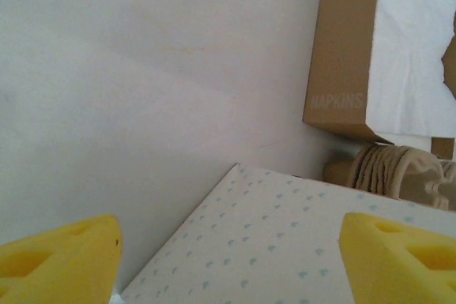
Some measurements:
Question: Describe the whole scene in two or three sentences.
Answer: Two yellow gripper fingers reach in from the lower corners over a pale, plain surface. Between them is a light-coloured item patterned with small bluish-green marks. At the upper right is a brown box holding white paper, with a stack of brown, ridged items just below it.

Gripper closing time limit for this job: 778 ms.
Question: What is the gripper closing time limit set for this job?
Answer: 778 ms

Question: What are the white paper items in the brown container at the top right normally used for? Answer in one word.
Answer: Wiping

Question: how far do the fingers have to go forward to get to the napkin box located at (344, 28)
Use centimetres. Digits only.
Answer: 19.6

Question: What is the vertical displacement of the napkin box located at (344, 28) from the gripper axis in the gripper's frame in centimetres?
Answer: up 2.4

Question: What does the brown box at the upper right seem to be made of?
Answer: It seems to be made of cardboard.

